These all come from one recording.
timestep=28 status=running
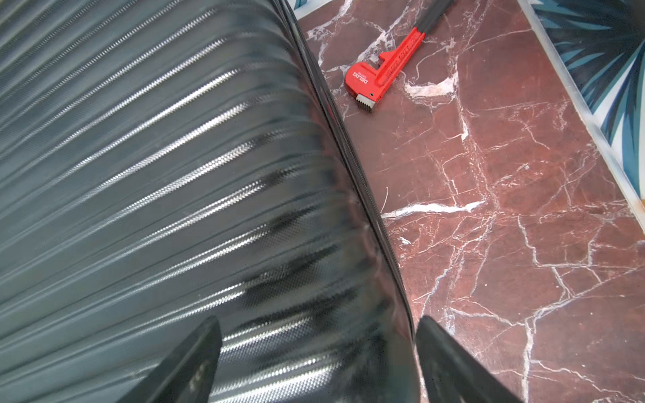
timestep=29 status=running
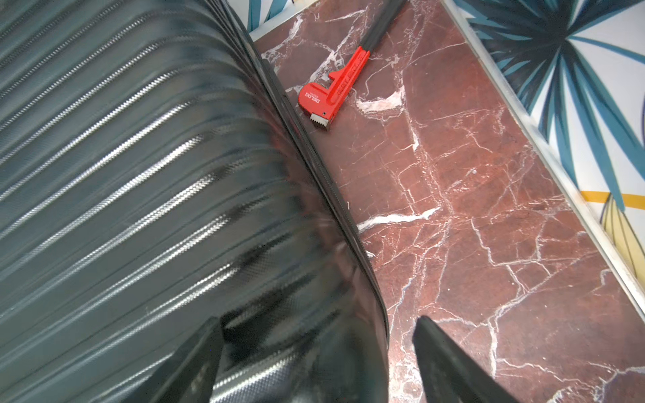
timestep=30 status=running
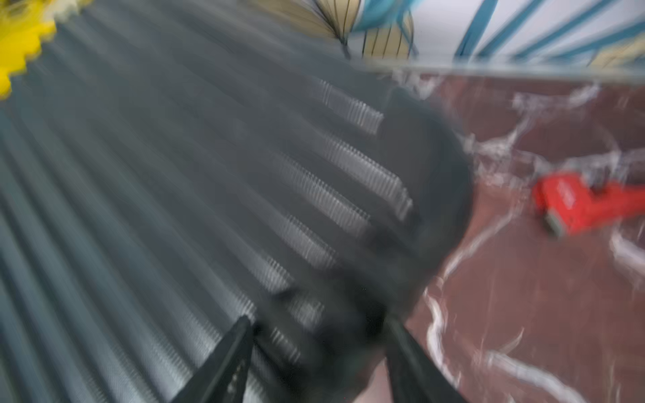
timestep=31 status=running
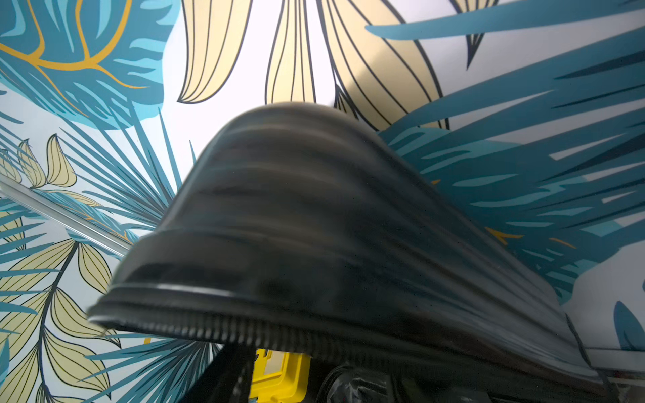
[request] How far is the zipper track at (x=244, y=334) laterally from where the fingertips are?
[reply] 1.9 cm to the left
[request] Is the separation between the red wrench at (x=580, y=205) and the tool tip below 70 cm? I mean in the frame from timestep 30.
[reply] Yes
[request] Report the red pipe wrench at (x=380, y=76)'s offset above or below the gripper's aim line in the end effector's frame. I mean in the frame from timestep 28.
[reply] 9.0 cm up
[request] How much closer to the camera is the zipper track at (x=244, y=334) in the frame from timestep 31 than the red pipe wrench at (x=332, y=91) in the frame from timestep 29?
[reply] 25.4 cm
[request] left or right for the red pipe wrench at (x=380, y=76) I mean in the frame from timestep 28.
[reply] Right
